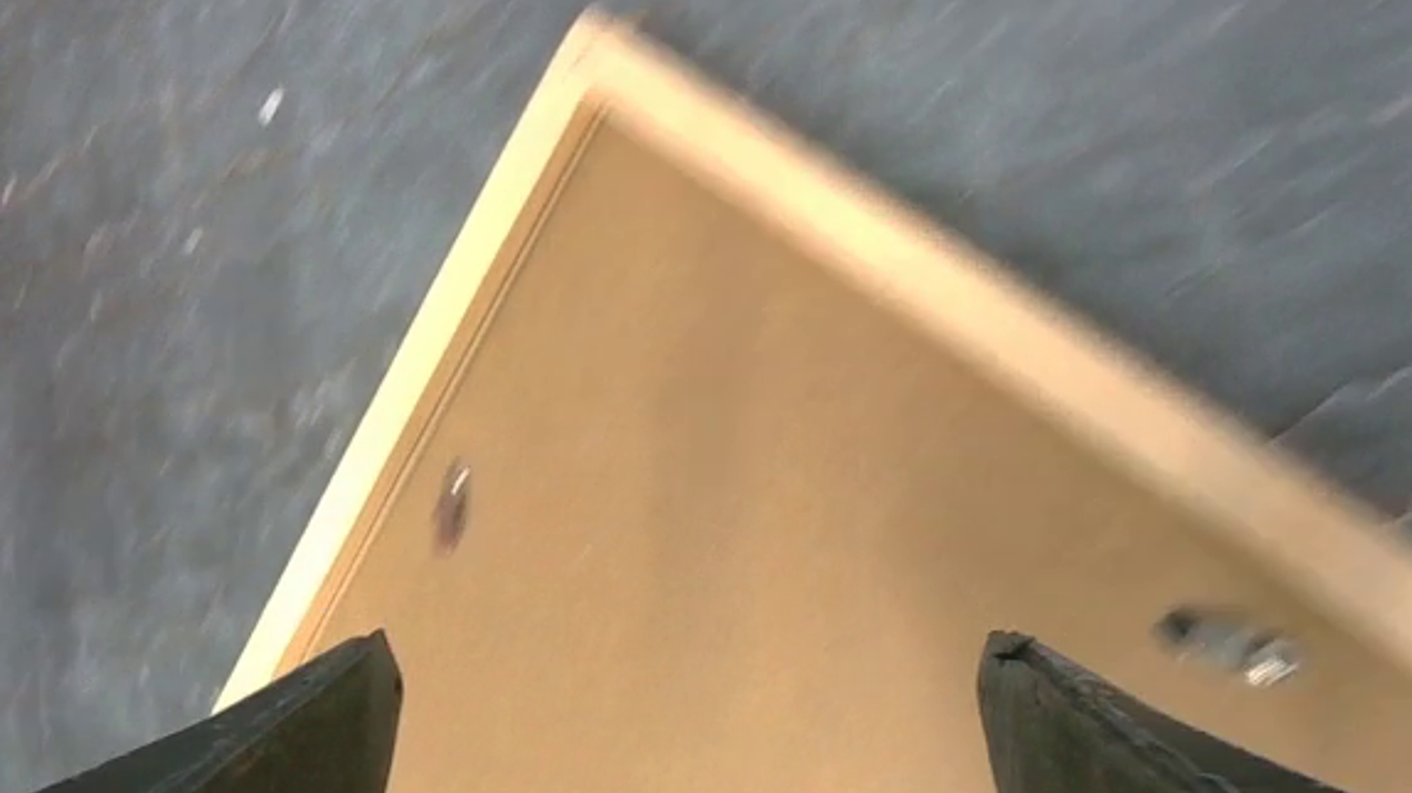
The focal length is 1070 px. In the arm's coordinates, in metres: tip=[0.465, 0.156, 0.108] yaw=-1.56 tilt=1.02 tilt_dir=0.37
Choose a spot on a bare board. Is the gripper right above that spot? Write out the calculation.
Bare board: at (784, 459)
Going straight down, the gripper lands at: (904, 630)
Offset right in the picture ≈ -0.028 m
Offset up in the picture ≈ 0.039 m
Picture right, in the arm's axes = (cos(yaw), sin(yaw)) = (cos(-1.56), sin(-1.56)) = (0.011, -1.000)
Picture up, in the arm's axes = (-sin(yaw), cos(yaw)) = (1.000, 0.011)
Move = offset right × picture right + offset up × picture up = -0.028 × (0.011, -1.000) + 0.039 × (1.000, 0.011) = (0.039, 0.028) m
New position = tip + move = (0.465, 0.156) + (0.039, 0.028) = (0.504, 0.184) m
Length of the move = √(0.039² + 0.028²) = 0.048 m
Lined up (within 0.02 m)? 0.048 ≥ 0.02, so no
